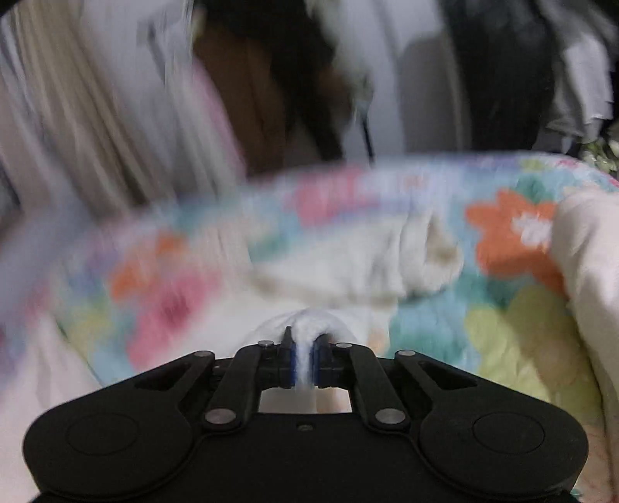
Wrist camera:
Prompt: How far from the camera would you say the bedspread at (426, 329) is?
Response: 214 mm

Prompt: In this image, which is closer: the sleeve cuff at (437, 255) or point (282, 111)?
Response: the sleeve cuff at (437, 255)

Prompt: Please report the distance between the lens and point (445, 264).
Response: 234 mm

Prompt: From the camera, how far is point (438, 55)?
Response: 704 mm

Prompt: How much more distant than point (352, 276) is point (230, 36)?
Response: 280 mm

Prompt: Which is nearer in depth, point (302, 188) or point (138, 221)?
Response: point (302, 188)

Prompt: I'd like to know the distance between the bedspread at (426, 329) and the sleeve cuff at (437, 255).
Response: 66 mm

